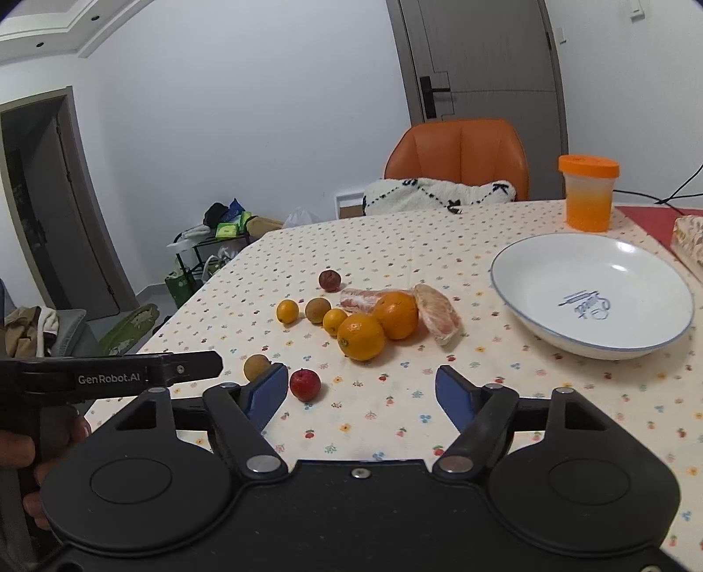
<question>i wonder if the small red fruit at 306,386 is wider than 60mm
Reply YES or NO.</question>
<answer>NO.</answer>
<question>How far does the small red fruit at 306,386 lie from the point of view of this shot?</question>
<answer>234mm.</answer>
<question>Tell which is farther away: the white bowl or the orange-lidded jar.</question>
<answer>The orange-lidded jar.</answer>
